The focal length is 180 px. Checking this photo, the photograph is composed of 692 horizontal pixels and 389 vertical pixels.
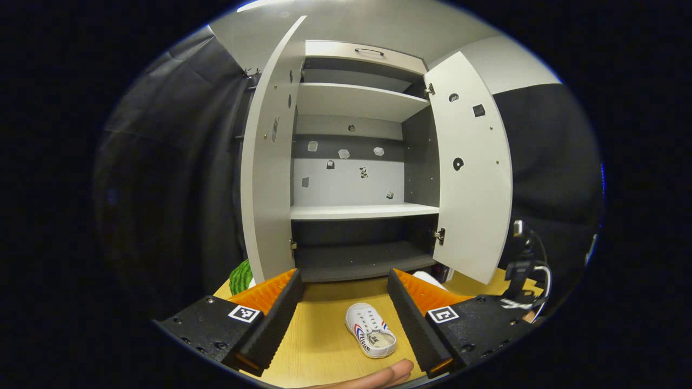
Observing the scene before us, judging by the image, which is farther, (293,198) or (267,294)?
(293,198)

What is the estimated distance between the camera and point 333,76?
0.57 meters

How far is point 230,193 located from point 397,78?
102.0cm

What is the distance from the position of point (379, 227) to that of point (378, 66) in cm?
74.8

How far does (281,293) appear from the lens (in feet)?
0.32

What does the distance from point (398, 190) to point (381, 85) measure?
55.9cm

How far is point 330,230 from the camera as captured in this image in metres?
0.65

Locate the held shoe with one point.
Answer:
(430, 278)

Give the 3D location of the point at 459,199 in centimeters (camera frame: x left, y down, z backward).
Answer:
(-30.9, 1.1, -39.5)

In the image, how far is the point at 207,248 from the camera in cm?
56.1

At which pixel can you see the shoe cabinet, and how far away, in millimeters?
(362, 212), 456 millimeters

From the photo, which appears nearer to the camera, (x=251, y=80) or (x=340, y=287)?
(x=340, y=287)

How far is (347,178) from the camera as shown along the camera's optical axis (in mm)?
703

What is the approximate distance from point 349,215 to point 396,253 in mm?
252

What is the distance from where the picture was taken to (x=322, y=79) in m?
0.58

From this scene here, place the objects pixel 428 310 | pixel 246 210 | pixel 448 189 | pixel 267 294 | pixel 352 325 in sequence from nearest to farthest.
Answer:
pixel 428 310
pixel 267 294
pixel 246 210
pixel 352 325
pixel 448 189

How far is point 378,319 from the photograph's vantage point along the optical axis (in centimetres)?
29.7

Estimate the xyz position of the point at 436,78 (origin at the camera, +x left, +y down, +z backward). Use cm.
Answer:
(-32.3, -47.5, -40.9)

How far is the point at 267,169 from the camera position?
212 millimetres
